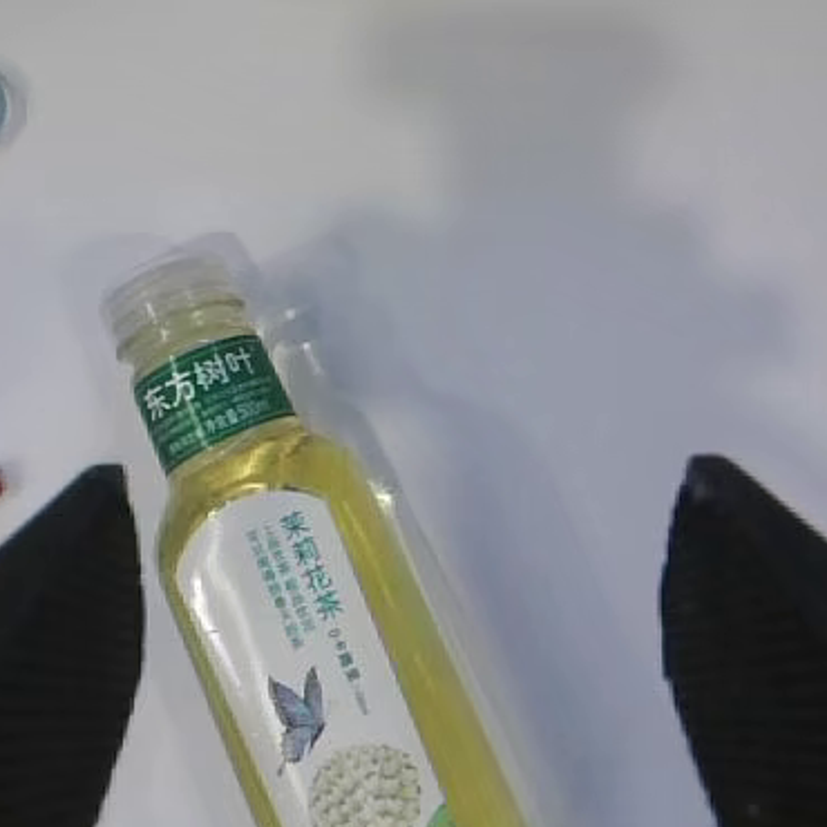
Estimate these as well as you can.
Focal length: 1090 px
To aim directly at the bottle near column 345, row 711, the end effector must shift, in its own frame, down.
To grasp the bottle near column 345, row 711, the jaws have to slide left.
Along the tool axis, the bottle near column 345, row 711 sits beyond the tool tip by 10.0cm.
